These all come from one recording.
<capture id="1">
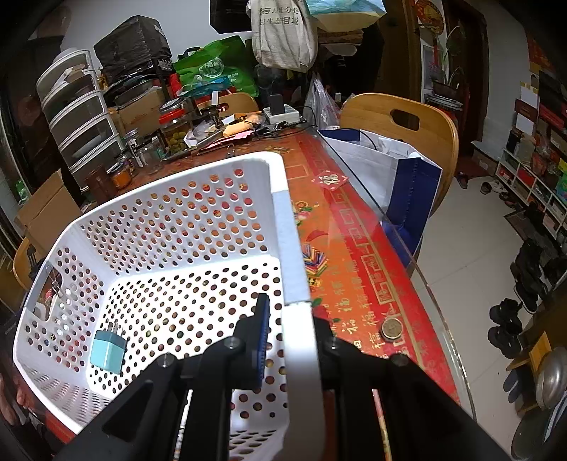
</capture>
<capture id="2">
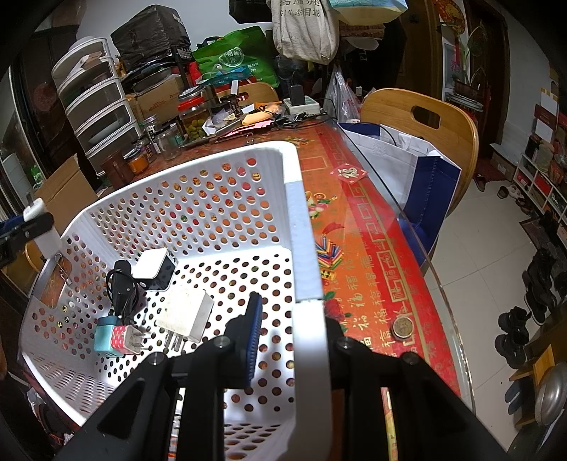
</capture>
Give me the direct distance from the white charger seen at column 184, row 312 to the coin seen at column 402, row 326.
20.4 centimeters
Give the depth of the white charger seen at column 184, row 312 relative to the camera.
18.6 centimeters
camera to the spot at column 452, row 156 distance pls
35.1 centimeters
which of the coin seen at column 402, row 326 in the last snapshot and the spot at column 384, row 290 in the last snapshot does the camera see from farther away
the spot at column 384, row 290 in the last snapshot
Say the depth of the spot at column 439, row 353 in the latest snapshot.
14.3 centimeters
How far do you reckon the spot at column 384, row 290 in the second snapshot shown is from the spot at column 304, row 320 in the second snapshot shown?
16.4 centimeters
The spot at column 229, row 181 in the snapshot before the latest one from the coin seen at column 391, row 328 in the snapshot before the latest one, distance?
20.0 centimeters
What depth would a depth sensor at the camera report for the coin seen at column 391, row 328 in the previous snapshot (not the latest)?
17.4 centimeters
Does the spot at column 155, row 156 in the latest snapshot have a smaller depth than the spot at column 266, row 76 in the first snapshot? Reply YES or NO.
YES
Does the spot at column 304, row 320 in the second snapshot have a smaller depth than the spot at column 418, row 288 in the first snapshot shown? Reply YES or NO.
YES
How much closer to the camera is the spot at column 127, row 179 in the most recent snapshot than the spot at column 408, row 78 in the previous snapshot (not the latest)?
68.6 centimeters
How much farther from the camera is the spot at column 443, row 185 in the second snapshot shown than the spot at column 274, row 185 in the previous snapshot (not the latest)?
24.7 centimeters
